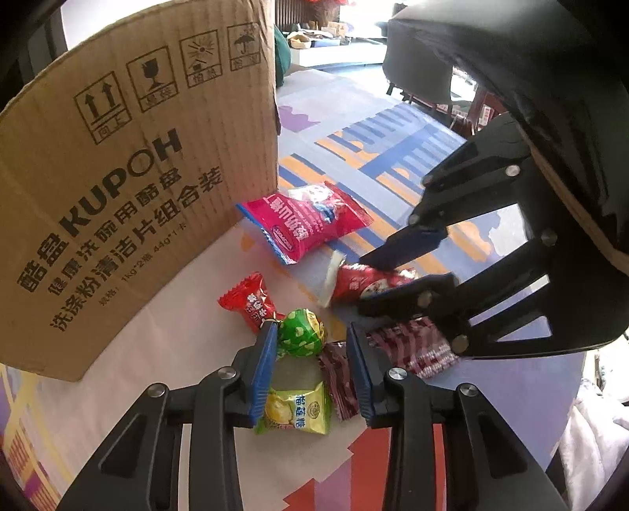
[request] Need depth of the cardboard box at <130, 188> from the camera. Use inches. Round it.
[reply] 3 in
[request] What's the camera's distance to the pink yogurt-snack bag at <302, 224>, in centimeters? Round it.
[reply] 14 cm
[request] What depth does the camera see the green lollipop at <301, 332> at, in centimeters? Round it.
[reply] 11 cm
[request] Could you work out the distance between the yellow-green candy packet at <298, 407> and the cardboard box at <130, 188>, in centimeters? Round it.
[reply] 13 cm
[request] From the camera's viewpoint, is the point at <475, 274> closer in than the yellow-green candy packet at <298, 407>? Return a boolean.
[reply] false
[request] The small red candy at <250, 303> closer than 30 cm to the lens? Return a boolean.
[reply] true
